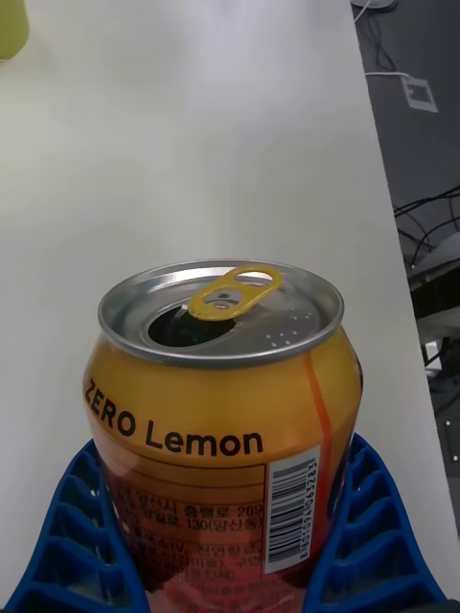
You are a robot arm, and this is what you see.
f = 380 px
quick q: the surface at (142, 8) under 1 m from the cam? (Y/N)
Y

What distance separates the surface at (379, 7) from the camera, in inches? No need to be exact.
81 in

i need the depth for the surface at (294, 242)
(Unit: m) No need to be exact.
0.39 m

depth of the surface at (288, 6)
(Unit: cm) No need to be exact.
56 cm

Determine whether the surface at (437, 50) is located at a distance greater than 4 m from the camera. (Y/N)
N

